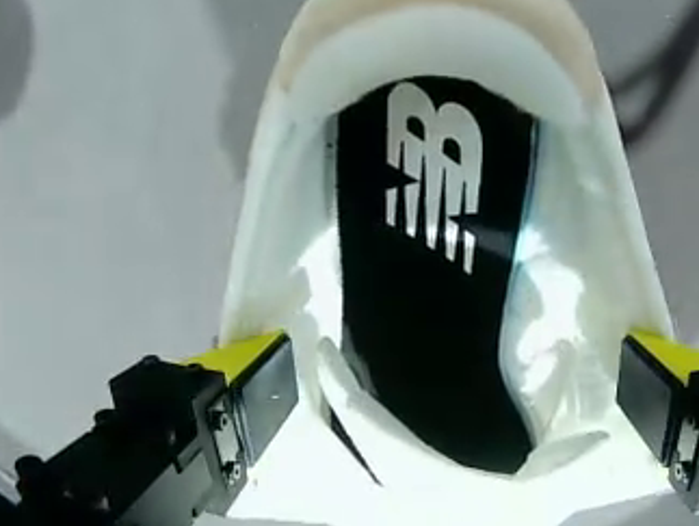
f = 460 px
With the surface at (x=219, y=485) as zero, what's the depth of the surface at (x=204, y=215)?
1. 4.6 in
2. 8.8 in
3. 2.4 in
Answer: 1. 4.6 in
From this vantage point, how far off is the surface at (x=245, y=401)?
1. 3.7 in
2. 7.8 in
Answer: 1. 3.7 in
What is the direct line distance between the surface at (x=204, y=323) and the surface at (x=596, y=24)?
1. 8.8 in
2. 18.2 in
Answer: 1. 8.8 in
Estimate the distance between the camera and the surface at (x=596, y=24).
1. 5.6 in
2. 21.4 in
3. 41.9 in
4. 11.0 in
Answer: 1. 5.6 in
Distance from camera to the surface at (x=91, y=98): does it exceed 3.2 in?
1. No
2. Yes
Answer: 2. Yes
